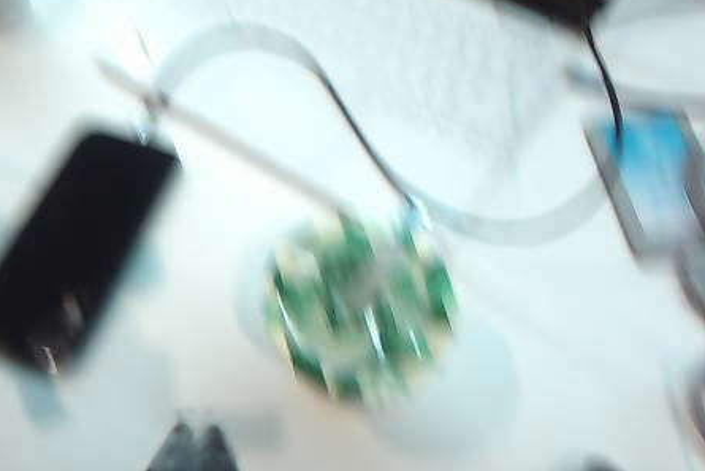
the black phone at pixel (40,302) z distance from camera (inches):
17.3
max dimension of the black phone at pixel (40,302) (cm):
15.4
